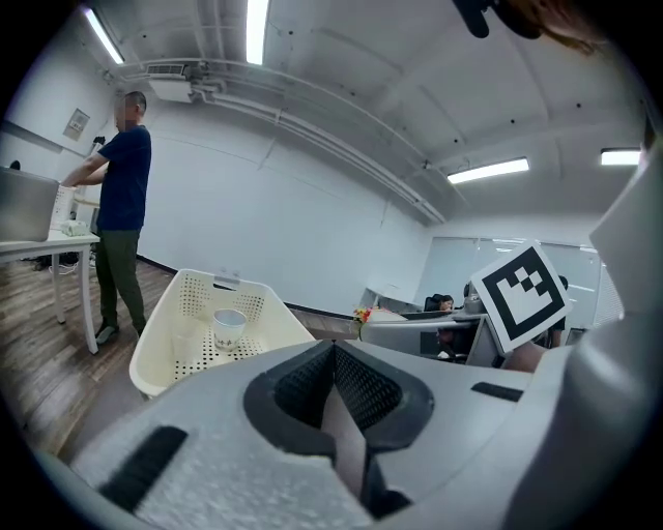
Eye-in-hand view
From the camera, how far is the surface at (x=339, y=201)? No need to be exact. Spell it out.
two hundred sixty-five centimetres

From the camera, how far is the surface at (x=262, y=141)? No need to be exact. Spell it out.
two hundred five centimetres

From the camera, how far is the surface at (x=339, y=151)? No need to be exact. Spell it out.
two hundred ten centimetres

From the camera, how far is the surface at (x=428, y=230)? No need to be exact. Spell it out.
three hundred forty centimetres

